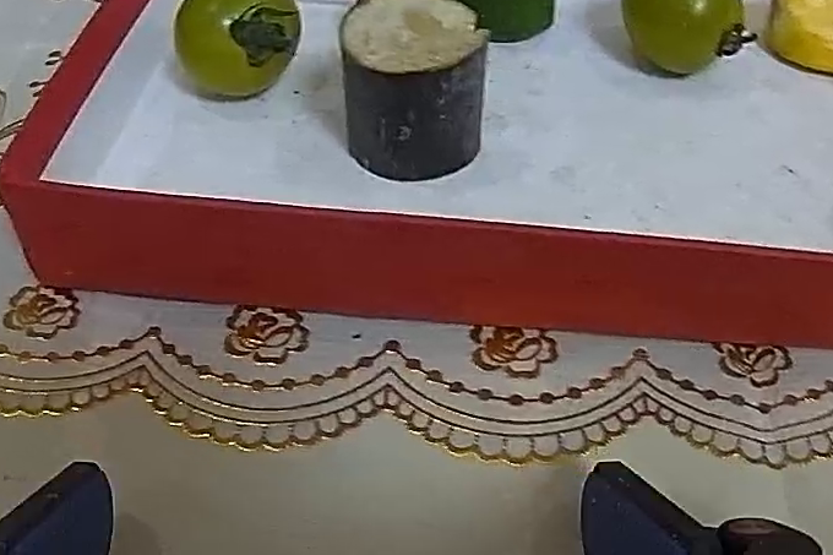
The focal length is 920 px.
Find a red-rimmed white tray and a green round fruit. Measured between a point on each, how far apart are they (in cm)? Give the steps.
Red-rimmed white tray: pixel (727, 202), depth ≈ 21.2 cm
Green round fruit: pixel (237, 26), depth ≈ 22.8 cm
Offset in the image plane ≈ 13.0 cm
Depth offset = 22.8 - 21.2 = 1.6 cm
Straight-line distance = sqrt(offset in the image plane^2 + depth offset^2) = sqrt(13.0^2 + 1.6^2) = 13.1 cm
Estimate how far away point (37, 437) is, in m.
0.178
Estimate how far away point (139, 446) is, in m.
0.176
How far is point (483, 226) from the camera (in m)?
0.166
